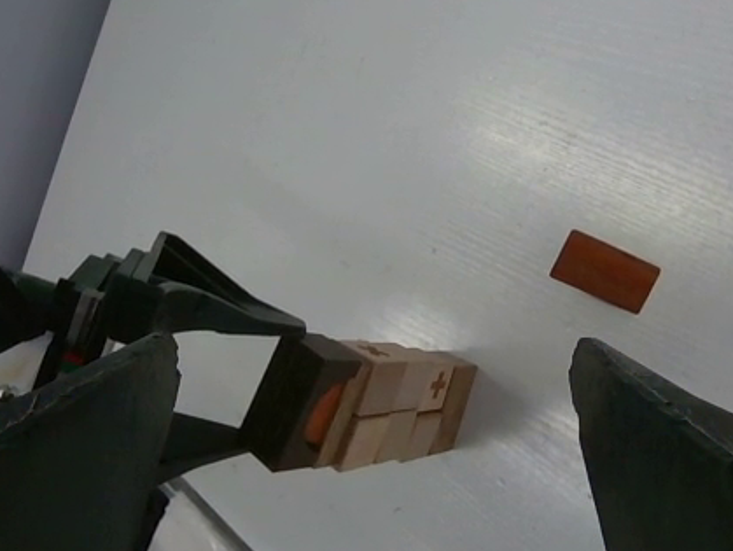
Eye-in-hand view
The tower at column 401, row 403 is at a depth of 38.2 cm.
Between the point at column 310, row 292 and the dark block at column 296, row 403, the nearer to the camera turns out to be the dark block at column 296, row 403.
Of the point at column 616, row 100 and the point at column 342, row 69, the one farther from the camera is the point at column 342, row 69.
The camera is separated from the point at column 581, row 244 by 37.4 cm.
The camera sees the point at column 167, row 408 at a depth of 14.6 cm.
